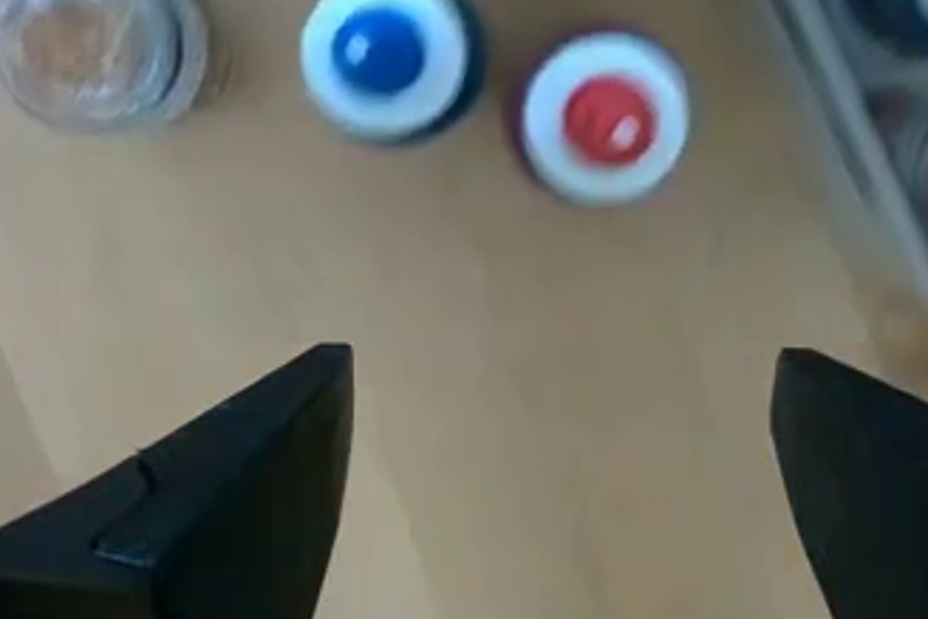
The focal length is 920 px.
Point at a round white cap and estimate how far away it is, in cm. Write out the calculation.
Position in the image: (609, 173)
Edge pixels: (605, 32), (605, 204)
Size in the image = 204 - 32 = 172 px
Physical size ≈ 2.9 cm
Depth = focal length * physical size / size in the image = 920 * 2.9 / 172 = 15.5 cm
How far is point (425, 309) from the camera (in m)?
0.256
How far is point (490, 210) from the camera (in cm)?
25.1
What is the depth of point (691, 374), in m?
0.258
